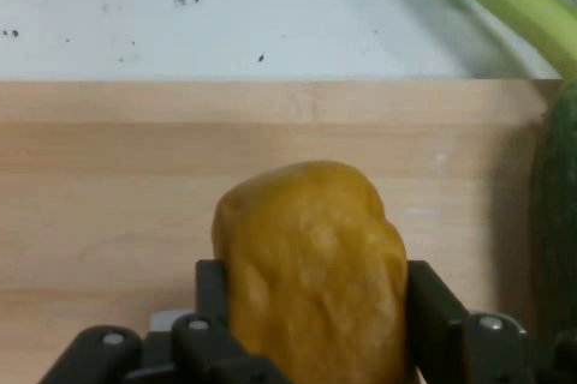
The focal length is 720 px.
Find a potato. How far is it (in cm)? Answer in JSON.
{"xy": [311, 275], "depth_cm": 16.4}
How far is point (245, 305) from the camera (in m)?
0.164
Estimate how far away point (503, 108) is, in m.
0.299
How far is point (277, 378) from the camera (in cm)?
10.9
